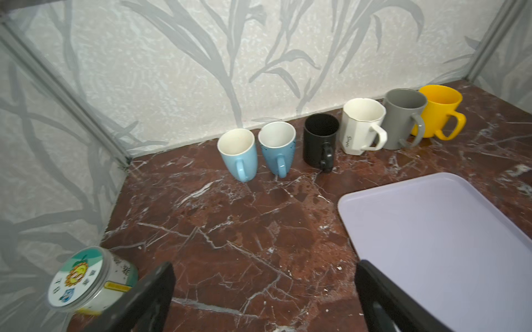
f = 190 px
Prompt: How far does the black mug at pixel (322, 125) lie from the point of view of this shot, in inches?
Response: Maybe 17.9 inches.

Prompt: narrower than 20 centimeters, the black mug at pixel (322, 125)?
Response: yes

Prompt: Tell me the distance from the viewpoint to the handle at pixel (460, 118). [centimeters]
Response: 39.9 centimeters from the camera.

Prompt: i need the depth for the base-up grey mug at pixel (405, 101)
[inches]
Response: Around 17.6 inches.

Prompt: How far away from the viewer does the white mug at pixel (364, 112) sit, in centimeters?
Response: 44.1 centimeters from the camera.

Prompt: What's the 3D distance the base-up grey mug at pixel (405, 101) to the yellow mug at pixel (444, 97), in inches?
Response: Roughly 3.8 inches.

